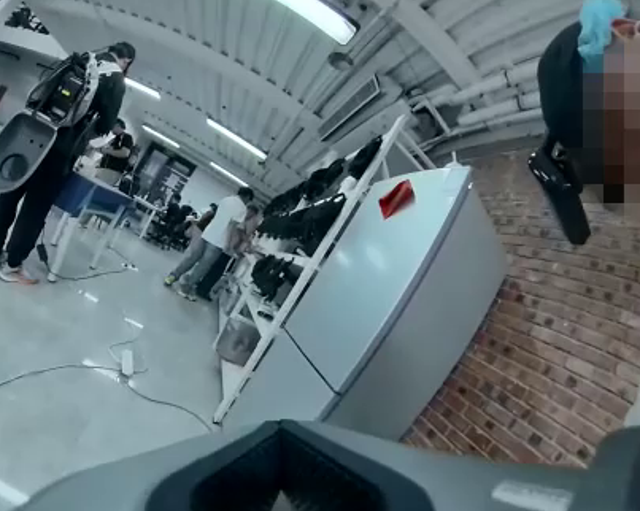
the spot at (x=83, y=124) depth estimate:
87 cm
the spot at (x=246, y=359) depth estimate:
141 cm
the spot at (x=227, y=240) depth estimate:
283 cm
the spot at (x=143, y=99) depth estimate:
366 cm
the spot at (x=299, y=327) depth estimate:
98 cm
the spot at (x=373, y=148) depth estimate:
129 cm
